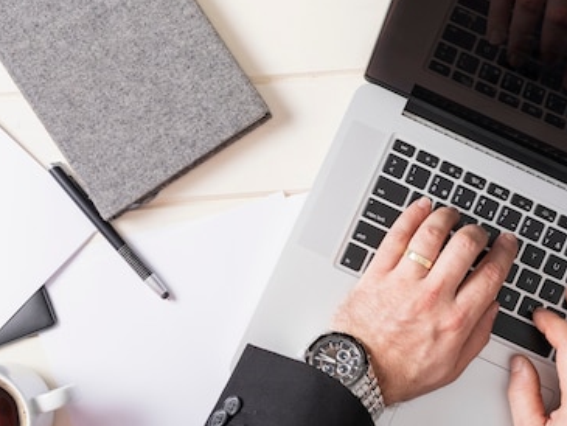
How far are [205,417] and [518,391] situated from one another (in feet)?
1.02

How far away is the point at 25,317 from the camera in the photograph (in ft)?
2.68

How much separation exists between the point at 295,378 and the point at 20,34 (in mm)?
451

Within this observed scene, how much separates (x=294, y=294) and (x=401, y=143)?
184 mm

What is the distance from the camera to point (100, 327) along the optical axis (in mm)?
815

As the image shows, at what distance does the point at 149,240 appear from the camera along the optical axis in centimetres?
82

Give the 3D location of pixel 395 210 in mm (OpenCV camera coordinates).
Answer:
(111, -2, 776)

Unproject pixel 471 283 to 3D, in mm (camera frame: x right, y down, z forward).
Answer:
(179, 67, 736)

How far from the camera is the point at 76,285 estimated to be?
82cm

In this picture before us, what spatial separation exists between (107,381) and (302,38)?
41 centimetres

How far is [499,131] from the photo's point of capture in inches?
30.3

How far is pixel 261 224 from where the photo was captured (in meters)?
0.82

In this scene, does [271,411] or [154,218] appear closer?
[271,411]

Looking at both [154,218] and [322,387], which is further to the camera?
[154,218]

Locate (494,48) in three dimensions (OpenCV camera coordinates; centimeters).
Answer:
(18, -14, 66)

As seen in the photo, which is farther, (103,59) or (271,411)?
(103,59)

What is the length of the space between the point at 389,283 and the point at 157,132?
11.0 inches

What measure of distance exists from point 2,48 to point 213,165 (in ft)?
0.80

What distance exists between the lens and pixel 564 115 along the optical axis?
0.70 metres

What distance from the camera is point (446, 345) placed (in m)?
0.73

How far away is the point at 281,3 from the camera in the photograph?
849 mm
